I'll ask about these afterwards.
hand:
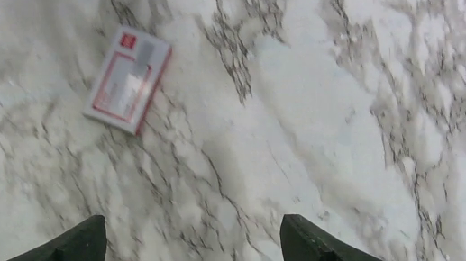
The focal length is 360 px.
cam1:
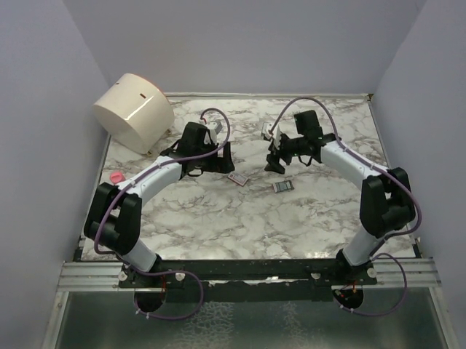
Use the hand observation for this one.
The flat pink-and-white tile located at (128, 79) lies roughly 6 inches from the fingertips.
